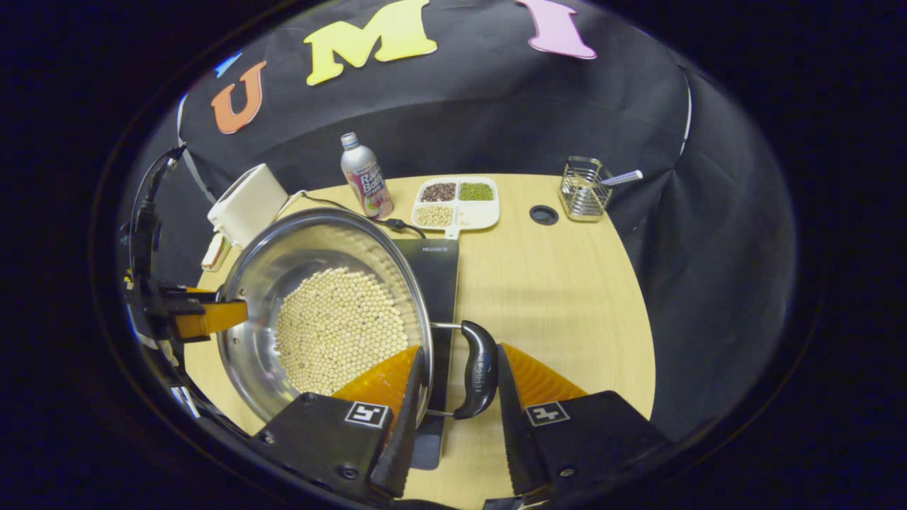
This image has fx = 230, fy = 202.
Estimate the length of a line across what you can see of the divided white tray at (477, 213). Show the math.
Actual size ~ 16.1 cm
Opposite edges: (413, 207), (499, 207)
Apparent size = 499 - 413 = 86 px
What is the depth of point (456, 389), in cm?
21.7
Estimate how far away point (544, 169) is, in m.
0.555
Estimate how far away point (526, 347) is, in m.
0.247
